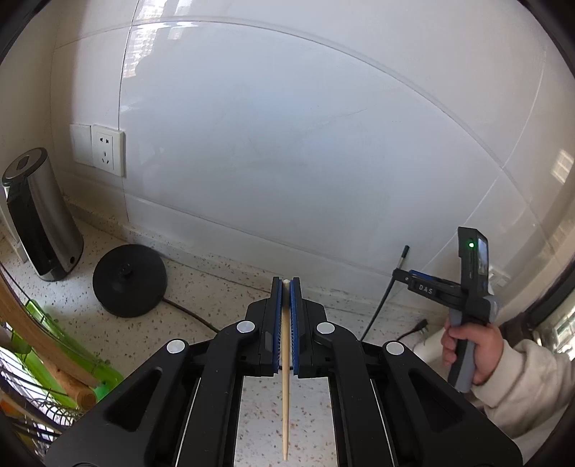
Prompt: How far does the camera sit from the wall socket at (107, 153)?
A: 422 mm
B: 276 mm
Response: B

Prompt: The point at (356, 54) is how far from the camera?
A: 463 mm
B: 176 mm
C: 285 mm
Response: B

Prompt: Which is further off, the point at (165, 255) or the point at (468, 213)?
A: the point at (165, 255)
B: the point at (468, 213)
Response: A

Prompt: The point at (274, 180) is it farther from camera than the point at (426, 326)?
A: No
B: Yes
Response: A

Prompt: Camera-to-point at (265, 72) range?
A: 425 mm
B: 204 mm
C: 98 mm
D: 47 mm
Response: B

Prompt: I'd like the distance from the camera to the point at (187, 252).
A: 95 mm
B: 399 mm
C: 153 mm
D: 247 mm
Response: B

